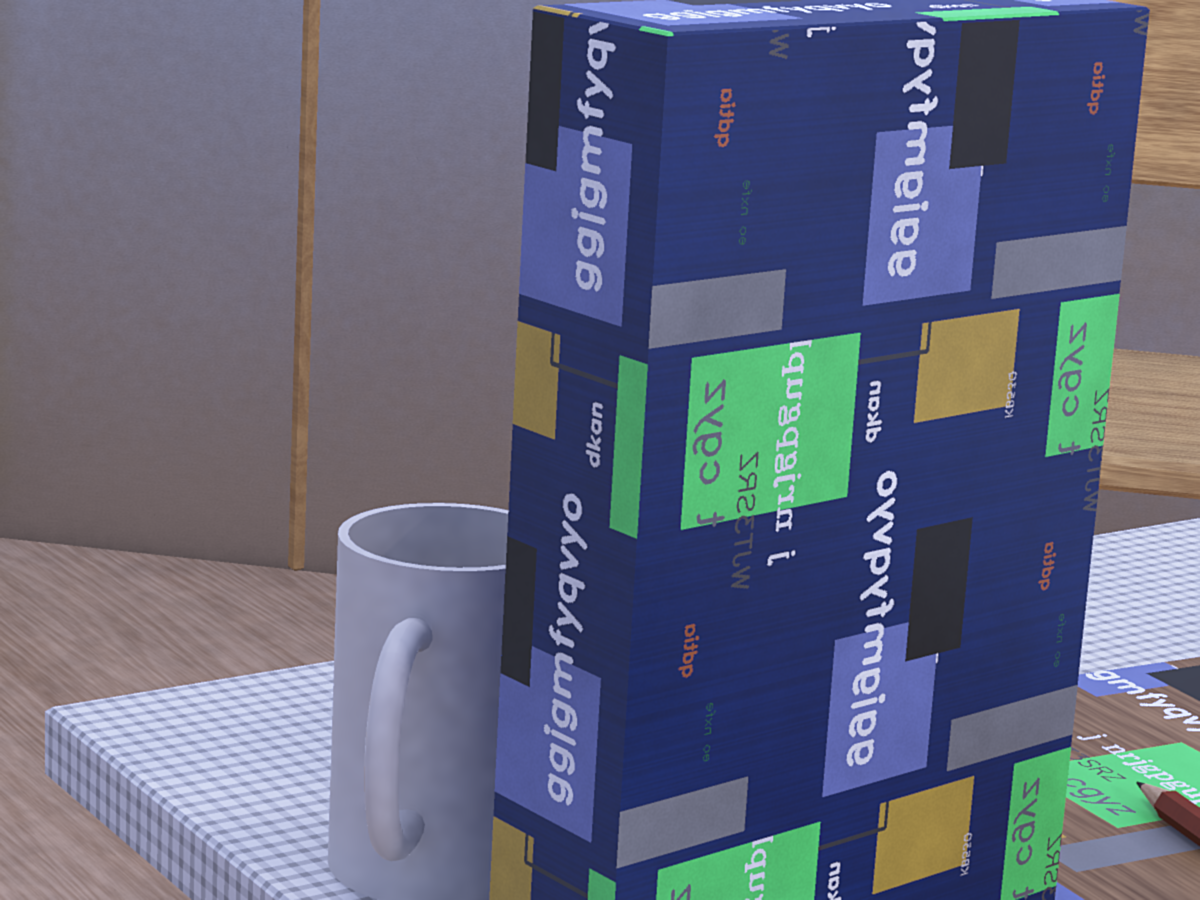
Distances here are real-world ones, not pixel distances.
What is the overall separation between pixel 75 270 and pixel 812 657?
2.71 meters

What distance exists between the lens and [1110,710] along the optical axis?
3.488ft

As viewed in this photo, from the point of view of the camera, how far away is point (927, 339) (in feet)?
2.59

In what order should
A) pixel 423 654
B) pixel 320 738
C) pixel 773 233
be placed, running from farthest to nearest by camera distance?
pixel 320 738, pixel 423 654, pixel 773 233

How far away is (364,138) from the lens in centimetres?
329.9

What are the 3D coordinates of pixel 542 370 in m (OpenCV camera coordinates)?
(-0.015, -0.021, 0.757)

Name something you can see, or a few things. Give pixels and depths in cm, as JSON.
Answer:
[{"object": "mug", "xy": [416, 700], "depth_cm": 85.3}]

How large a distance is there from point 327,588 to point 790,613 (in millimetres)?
2640

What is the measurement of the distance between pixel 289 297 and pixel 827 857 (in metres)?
2.60

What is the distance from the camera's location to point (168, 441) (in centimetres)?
343.8

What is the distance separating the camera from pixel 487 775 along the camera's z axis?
0.86 metres

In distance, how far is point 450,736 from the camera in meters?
0.85

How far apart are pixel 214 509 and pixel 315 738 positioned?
247.9 centimetres

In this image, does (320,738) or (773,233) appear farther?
(320,738)

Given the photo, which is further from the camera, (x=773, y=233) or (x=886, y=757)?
(x=886, y=757)

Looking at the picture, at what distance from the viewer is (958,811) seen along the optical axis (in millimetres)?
850

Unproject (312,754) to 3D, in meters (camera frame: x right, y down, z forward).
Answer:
(-0.099, 0.105, 0.984)

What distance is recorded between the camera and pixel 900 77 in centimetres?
75.8
